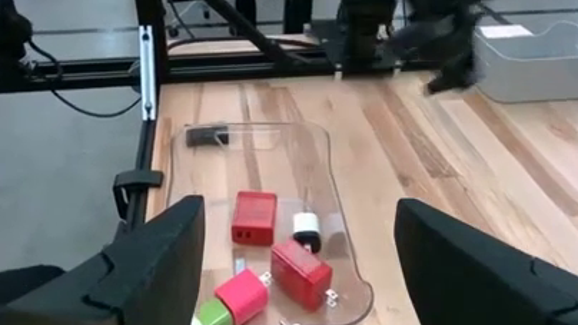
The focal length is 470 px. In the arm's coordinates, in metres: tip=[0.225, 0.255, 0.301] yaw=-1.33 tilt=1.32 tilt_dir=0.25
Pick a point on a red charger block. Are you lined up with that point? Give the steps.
Red charger block: at (255, 204)
Where the gripper would land, going straight down: below the picture
Gap right in the picture ≈ -0.023 m
Gap up in the picture ≈ 0.310 m
Picture right, in the arm's axes = (cos(yaw), sin(yaw)) = (cos(-1.33), sin(-1.33)) = (0.238, -0.971)
Picture up, in the arm's axes = (-sin(yaw), cos(yaw)) = (0.971, 0.238)
Move = gap right × picture right + gap up × picture up = -0.023 × (0.238, -0.971) + 0.310 × (0.971, 0.238) = (0.296, 0.096) m
Target = tip + move = (0.225, 0.255) + (0.296, 0.096) = (0.521, 0.351) m
Distance to move = √(0.296² + 0.096²) = 0.311 m
Lined up (within 0.02 m)? 0.311 ≥ 0.02, so no
